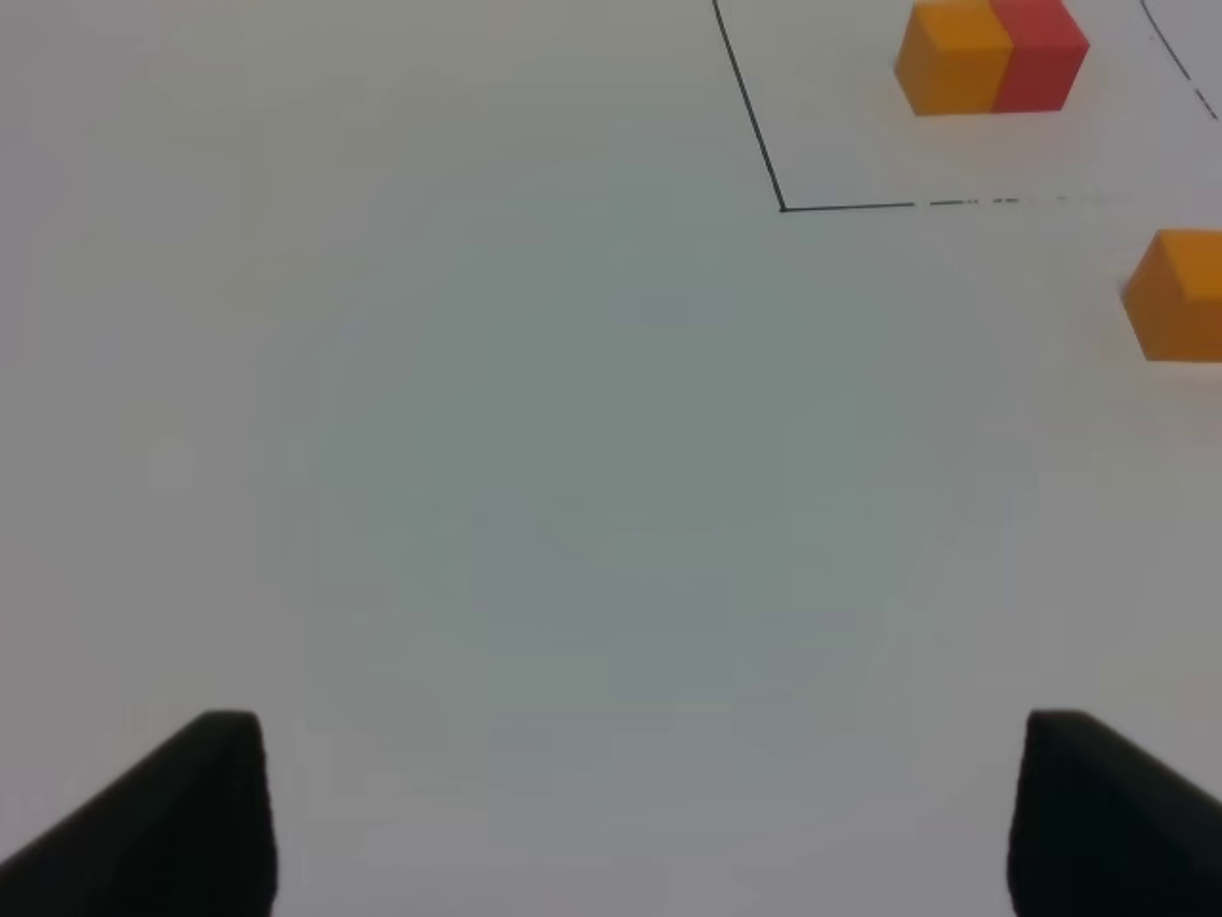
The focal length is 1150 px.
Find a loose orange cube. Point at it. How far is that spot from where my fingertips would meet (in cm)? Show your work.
Where the fingertips would meet: pixel (653, 747), depth ~ 12.4 cm
Loose orange cube: pixel (1180, 297), depth ~ 45.6 cm
Forward = object depth - fingertip depth = 45.6 - 12.4 = 33.2 cm
Right of the fingertips ~ 21.5 cm
Down from the fingertips ~ -9.6 cm
Total distance = sqrt(forward**2 + right**2 + down**2) = sqrt(33.2**2 + 21.5**2 + (-9.6)**2) = 40.7 cm
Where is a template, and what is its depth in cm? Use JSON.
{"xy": [841, 144], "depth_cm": 55.5}
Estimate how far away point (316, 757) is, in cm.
33.6
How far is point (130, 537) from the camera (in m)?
0.381
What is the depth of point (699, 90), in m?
0.572
